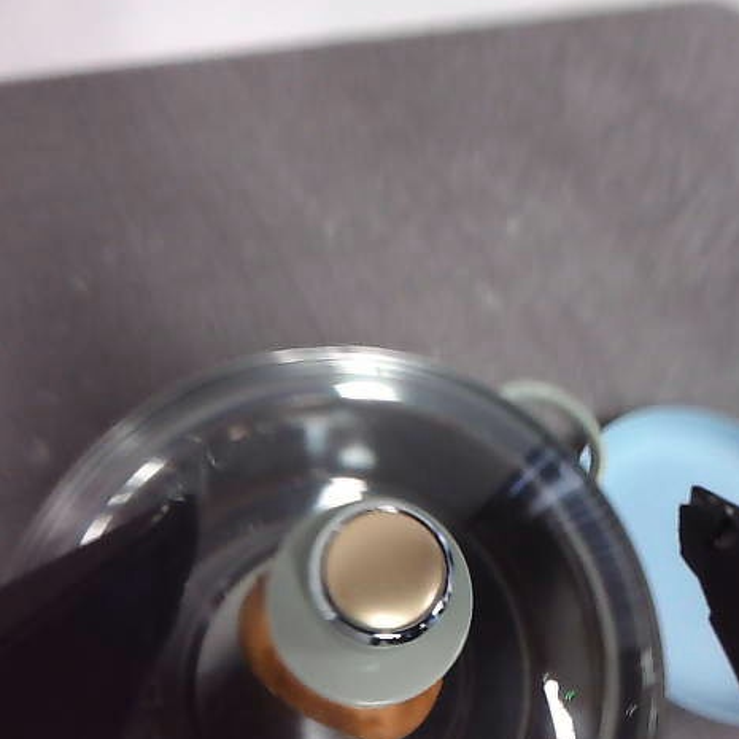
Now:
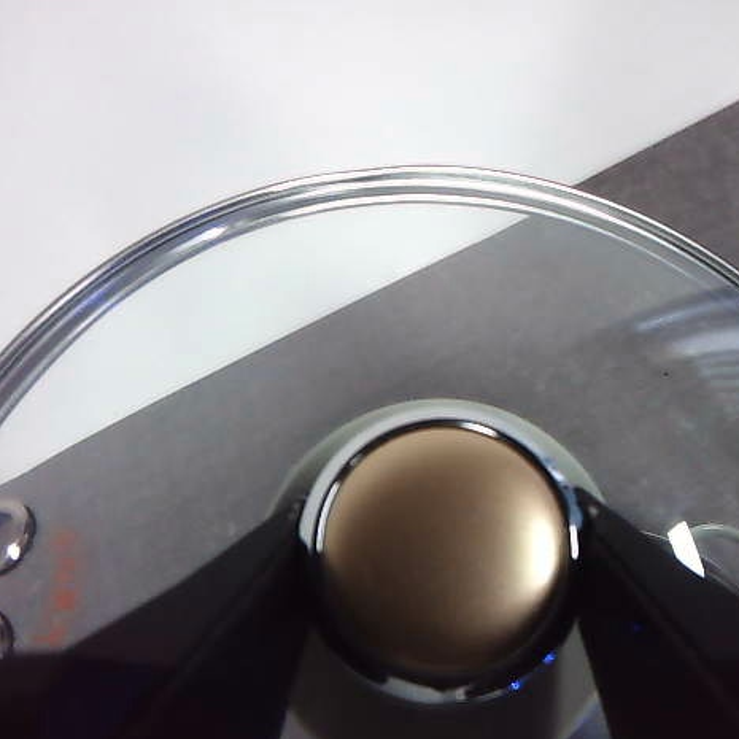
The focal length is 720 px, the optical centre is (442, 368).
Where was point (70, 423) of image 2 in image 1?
out of view
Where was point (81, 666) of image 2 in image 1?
on the gripper
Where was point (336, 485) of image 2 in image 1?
moved
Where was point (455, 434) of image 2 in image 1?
moved
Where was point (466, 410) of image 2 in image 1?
moved
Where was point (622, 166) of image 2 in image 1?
[459, 28]
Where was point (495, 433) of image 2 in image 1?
moved
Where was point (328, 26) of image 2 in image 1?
out of view
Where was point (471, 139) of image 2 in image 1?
out of view
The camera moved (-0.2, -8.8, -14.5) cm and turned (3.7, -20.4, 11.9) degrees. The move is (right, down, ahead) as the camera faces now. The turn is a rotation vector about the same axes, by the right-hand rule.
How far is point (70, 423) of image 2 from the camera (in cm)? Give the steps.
Match in image 1: out of view, so can't triangulate
Depth by eye: about 77.7 cm
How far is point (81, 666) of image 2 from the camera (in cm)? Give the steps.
Match in image 1: it moves with the camera, so can't triangulate
Depth by eye: about 6.2 cm
